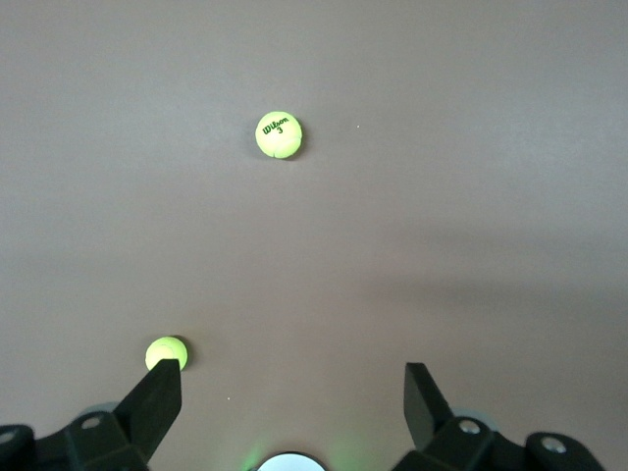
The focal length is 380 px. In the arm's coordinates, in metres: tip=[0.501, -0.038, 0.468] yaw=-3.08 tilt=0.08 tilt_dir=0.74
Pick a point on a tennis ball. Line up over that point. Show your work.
Tennis ball: pixel (278, 132)
Spot straight below the gripper: (328, 238)
Offset right in the picture: about -0.067 m
Offset up in the picture: about 0.163 m
Picture right, in the arm's axes = (cos(yaw), sin(yaw)) = (cos(-3.08), sin(-3.08)) = (-0.998, -0.062)
Picture up, in the arm's axes = (-sin(yaw), cos(yaw)) = (0.062, -0.998)
Move = offset right * picture right + offset up * picture up = -0.067 * (-0.998, -0.062) + 0.163 * (0.062, -0.998) = (0.077, -0.159) m
New position = tip + move = (0.501, -0.038) + (0.077, -0.159) = (0.578, -0.197) m
Length of the move = sqrt(0.077^2 + (-0.159)^2) = 0.177 m
Lined up before the move (within 0.02 m)? 0.177 >= 0.02, so no
